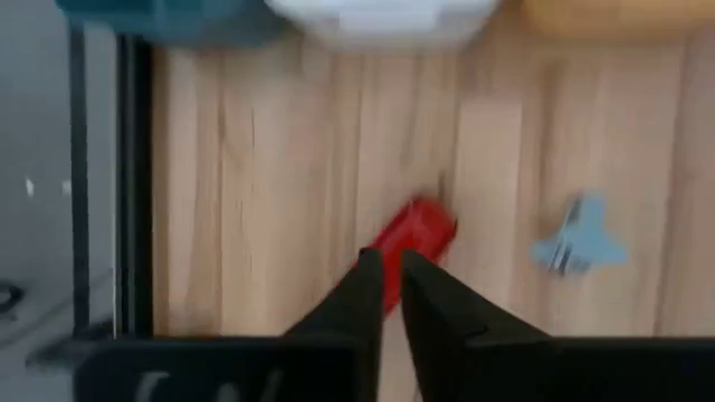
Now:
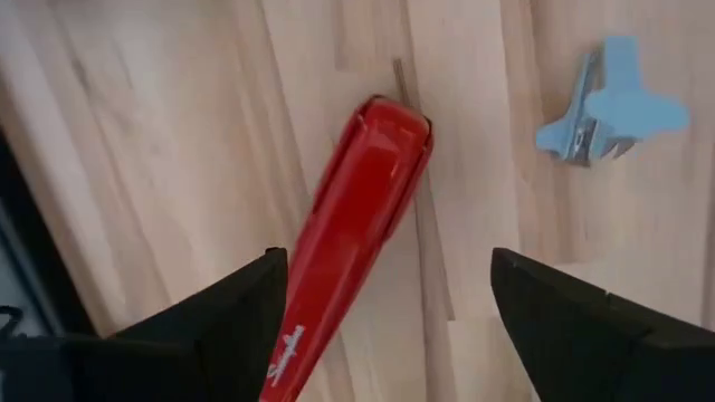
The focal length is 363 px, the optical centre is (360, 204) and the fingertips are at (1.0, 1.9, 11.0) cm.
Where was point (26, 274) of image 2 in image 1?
[126, 249]
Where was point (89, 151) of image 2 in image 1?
[205, 174]
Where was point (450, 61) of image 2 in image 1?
[479, 182]
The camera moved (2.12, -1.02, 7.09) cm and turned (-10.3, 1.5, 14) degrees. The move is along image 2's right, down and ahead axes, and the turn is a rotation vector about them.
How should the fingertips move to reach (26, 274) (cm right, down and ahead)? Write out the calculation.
Same point in image 1: (126, 249)
Lens distortion: small
Corrected for the turn = (126, 249) rotated by (10.3, -1.5, -14) degrees = (127, 241)
Parallax in x = 127 - 26 = 101 px
Pixels from centre = 127 - 360 = -233 px
Depth = (focal length · move right - pixels from centre · move ahead) / parallax = (363 · 2.12 - (-233) · 7.09) / 101 = (769.56 - (-1651.97)) / 101 = 2421.53 / 101 = 24.0 cm
Right of the camera ≈ -22.4 cm
Down from the camera ≈ 4.6 cm
From the fingertips = (right, down, depth) - fingertips = (-22.4, 4.6, 24.0) - (1.0, 1.9, 11.0) = (-23.4, 2.7, 13.0) cm
Between the fingers? no
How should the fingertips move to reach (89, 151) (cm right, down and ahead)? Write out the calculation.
Same point in image 1: (205, 174)
Lens distortion: small
Corrected for the turn = (205, 174) rotated by (10.3, -1.5, -14) degrees = (179, 148)
Parallax in x = 179 - 89 = 90 px
Pixels from centre = 179 - 360 = -181 px
Depth = (focal length · move right - pixels from centre · move ahead) / parallax = (363 · 2.12 - (-181) · 7.09) / 90 = (769.56 - (-1283.29)) / 90 = 2052.85 / 90 = 22.8 cm
Right of the camera ≈ -17.2 cm
Down from the camera ≈ -3.4 cm
From the fingertips = (right, down, depth) - fingertips = (-17.2, -3.4, 22.8) - (1.0, 1.9, 11.0) = (-18.2, -5.3, 11.8) cm
Between the fingers? no
